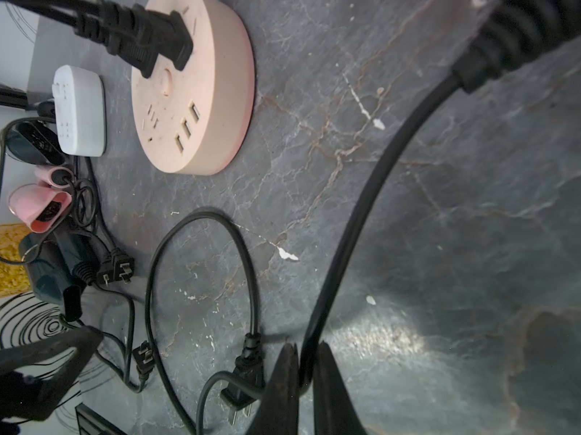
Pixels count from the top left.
The loose two-pin plug located at (241, 392) appears at a camera distance of 16.2 cm.
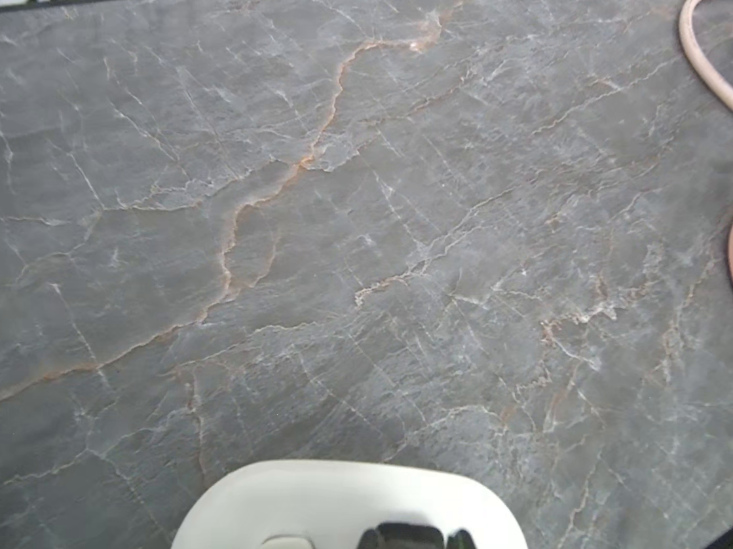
The surface at (569, 521) appears at a camera distance of 14.6 cm.
